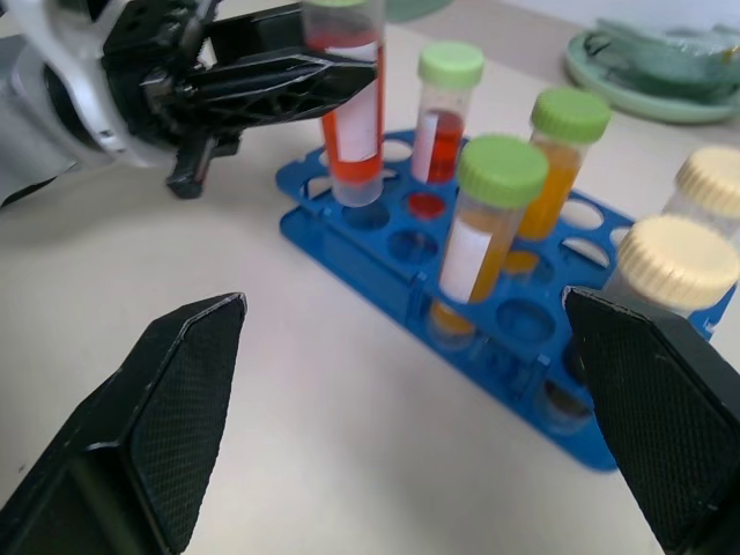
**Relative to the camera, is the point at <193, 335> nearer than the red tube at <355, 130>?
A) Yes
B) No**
A

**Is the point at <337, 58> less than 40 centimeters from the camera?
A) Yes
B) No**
A

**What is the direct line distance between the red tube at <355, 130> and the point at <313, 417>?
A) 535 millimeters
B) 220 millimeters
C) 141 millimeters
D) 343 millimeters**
C

